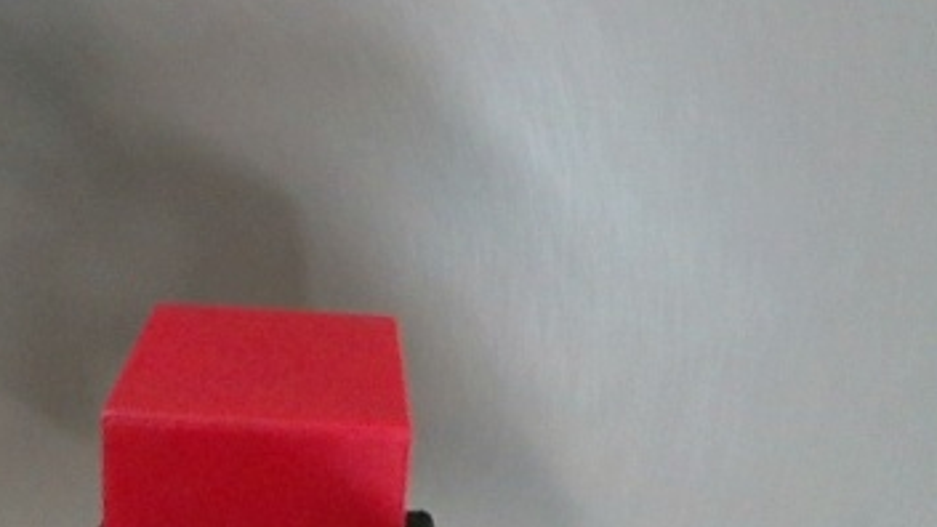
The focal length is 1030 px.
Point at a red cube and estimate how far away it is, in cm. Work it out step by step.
Pixel: (254, 421)
Edges: (104, 487), (402, 500)
Apparent span = sqrt((402 - 104)**2 + (500 - 487)**2) = 298 px
Real span ~ 3.5 cm
Depth = focal length * real span / apparent span = 1030 * 3.5 / 298 = 12.1 cm
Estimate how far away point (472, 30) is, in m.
0.194
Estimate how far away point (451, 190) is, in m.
0.198
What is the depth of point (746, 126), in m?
0.196
